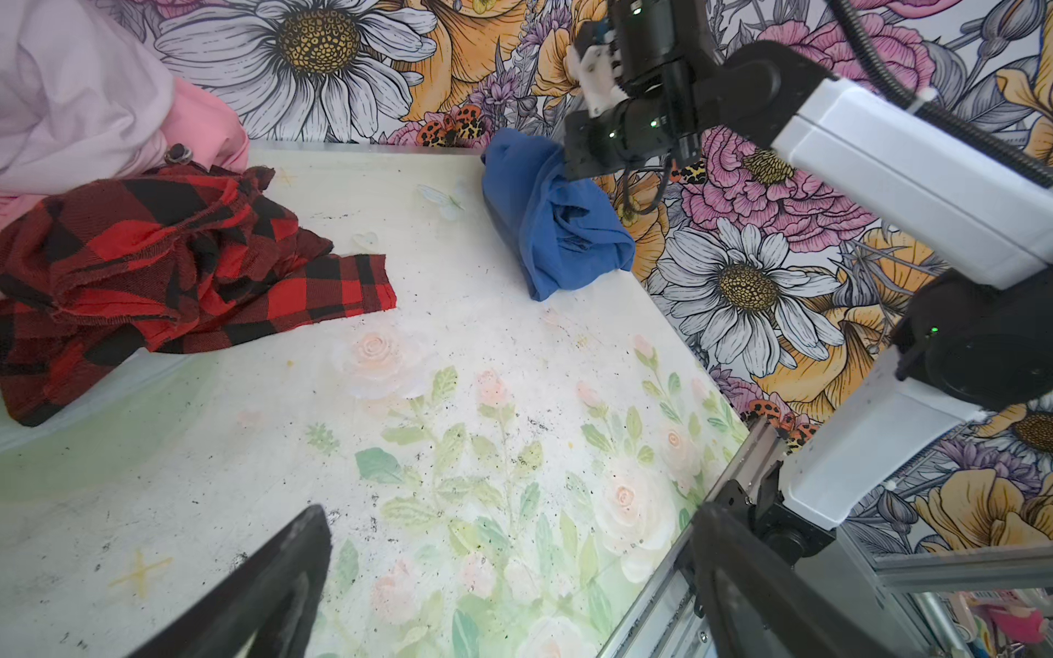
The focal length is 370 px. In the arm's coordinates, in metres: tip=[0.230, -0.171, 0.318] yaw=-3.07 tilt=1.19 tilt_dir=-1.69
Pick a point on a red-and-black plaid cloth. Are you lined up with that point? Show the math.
Red-and-black plaid cloth: pixel (118, 243)
Spot straight below the gripper: (352, 607)
Gap right in the picture ≈ -0.187 m
Gap up in the picture ≈ 0.147 m
Picture right, in the arm's axes = (cos(yaw), sin(yaw)) = (cos(-3.07), sin(-3.07)) = (-0.997, -0.072)
Picture up, in the arm's axes = (-sin(yaw), cos(yaw)) = (0.072, -0.997)
Move = gap right * picture right + gap up * picture up = -0.187 * (-0.997, -0.072) + 0.147 * (0.072, -0.997) = (0.197, -0.133) m
Target = tip + move = (0.230, -0.171) + (0.197, -0.133) = (0.427, -0.304) m
Length of the move = sqrt(0.197^2 + (-0.133)^2) = 0.238 m
Lined up (within 0.02 m)? 0.238 >= 0.02, so no
